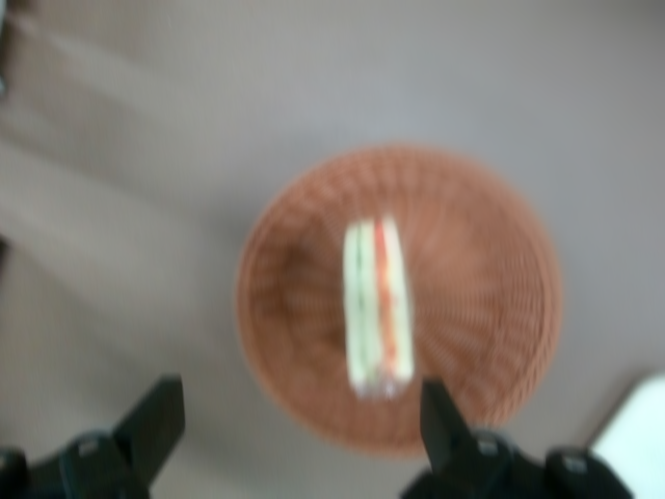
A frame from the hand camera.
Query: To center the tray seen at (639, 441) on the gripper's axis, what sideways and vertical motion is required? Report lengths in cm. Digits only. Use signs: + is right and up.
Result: [32.8, -18.2]
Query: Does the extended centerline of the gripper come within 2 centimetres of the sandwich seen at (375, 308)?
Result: no
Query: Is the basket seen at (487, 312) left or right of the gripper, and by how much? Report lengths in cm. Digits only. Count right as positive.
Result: 16.3
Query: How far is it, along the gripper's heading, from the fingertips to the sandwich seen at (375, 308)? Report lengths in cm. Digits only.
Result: 15.4
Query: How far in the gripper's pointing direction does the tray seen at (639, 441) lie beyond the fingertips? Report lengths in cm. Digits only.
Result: 22.4
